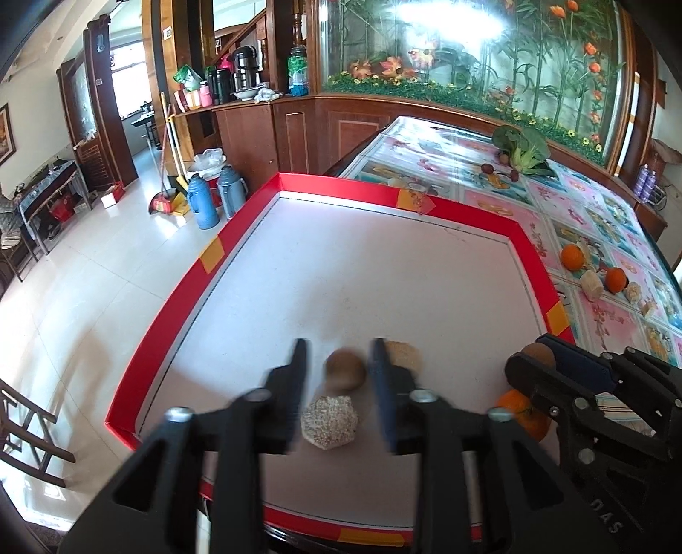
Depth estimate for point (154, 212), please.
(a) 30.9 inches
(b) 67.5 inches
(c) 45.7 inches
b
What distance separates point (149, 216) from point (140, 311)?
(a) 85.9 inches
(b) 20.8 inches
(c) 42.3 inches
c
Which is more close to camera, point (149, 216) or point (140, 311)?
(a) point (149, 216)
(b) point (140, 311)
b
Distance from camera: which is greater, point (485, 246) or point (177, 346)?
(a) point (177, 346)
(b) point (485, 246)
b
Please verify whether the lens is less than 20 inches from point (495, 203).
(a) Yes
(b) No
a
Camera-to-point (376, 248) range?
(a) 2.1 inches
(b) 8.3 inches
(c) 4.2 inches
b
